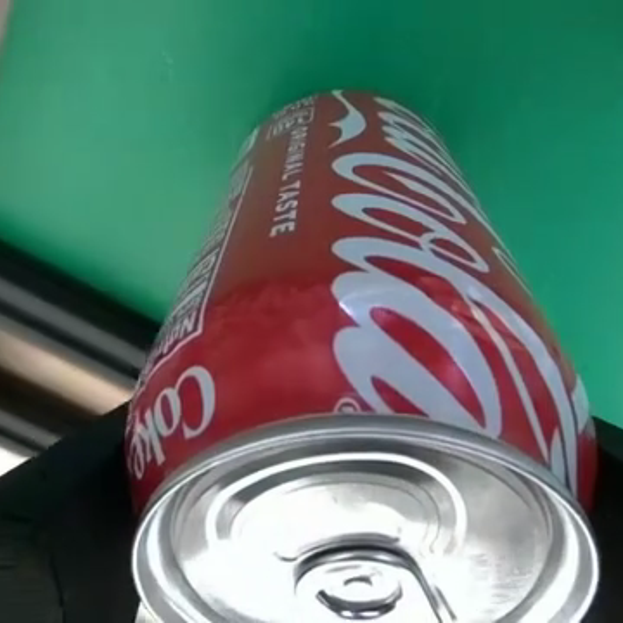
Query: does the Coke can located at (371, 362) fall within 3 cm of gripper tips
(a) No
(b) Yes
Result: a
